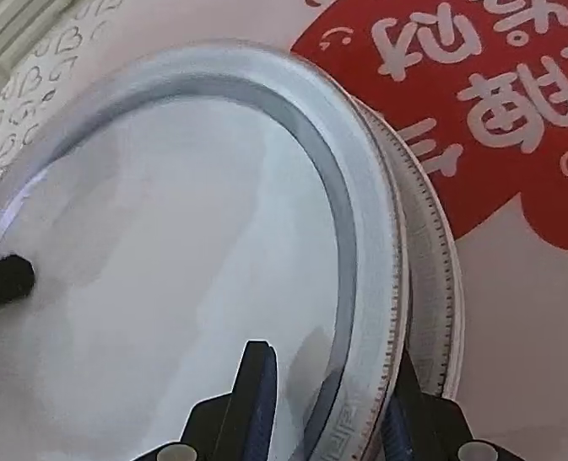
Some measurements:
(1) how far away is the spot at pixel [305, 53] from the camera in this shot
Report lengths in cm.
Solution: approximately 23.8 centimeters
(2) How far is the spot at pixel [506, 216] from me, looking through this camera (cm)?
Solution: approximately 16.6 centimeters
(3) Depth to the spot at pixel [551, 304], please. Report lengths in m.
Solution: approximately 0.147 meters
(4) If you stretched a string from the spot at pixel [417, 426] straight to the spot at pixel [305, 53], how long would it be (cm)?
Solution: approximately 19.5 centimeters
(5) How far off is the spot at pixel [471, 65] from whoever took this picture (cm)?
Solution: approximately 19.9 centimeters
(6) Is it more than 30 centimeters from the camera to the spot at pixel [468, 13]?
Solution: no
